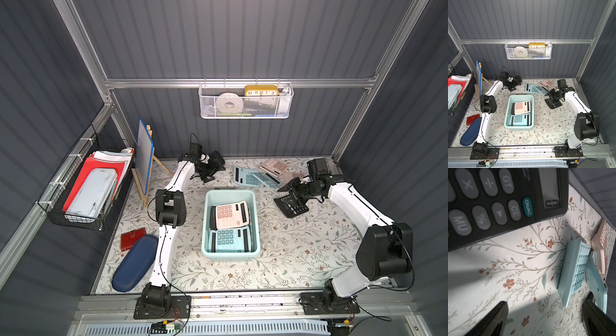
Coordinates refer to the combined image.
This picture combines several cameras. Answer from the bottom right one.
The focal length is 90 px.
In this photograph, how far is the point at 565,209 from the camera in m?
0.106

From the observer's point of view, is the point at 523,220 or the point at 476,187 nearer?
the point at 476,187

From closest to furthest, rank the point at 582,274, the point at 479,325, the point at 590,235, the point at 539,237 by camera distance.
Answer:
the point at 479,325, the point at 539,237, the point at 582,274, the point at 590,235

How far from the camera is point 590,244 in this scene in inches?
11.04

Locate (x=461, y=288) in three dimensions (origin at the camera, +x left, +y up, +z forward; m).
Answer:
(0.066, -0.033, 0.100)

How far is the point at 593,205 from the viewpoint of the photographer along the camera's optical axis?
0.855 feet

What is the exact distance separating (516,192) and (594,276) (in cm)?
24.6

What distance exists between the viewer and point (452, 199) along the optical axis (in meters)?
0.071

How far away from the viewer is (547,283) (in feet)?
0.589

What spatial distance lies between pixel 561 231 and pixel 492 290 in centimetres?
14.2

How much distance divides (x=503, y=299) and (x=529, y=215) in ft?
0.341

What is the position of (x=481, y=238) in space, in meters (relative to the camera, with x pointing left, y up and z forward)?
(0.041, 0.011, 0.085)

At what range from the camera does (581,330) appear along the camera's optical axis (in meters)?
0.395

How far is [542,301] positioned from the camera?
182 mm

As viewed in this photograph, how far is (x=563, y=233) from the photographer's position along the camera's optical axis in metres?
0.181

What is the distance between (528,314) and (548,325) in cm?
8.7

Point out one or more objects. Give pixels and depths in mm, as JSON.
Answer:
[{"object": "black calculator", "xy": [483, 201], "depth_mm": 79}]

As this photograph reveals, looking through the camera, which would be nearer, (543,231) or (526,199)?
(526,199)
